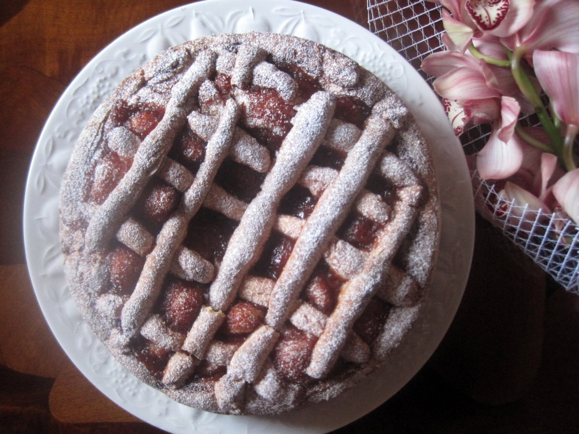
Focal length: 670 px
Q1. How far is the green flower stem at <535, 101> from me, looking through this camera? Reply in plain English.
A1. The camera sees the green flower stem at <535, 101> at a depth of 43.2 cm.

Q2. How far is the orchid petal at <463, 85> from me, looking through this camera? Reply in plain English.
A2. The camera sees the orchid petal at <463, 85> at a depth of 44.5 cm.

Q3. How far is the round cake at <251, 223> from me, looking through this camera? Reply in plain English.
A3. The camera sees the round cake at <251, 223> at a depth of 43.2 cm.

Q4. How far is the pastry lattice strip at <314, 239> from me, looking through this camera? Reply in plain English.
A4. The camera sees the pastry lattice strip at <314, 239> at a depth of 42.4 cm.

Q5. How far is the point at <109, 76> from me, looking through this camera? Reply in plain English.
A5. The camera sees the point at <109, 76> at a depth of 53.6 cm.

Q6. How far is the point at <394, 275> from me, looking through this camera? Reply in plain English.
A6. The camera sees the point at <394, 275> at a depth of 43.9 cm.

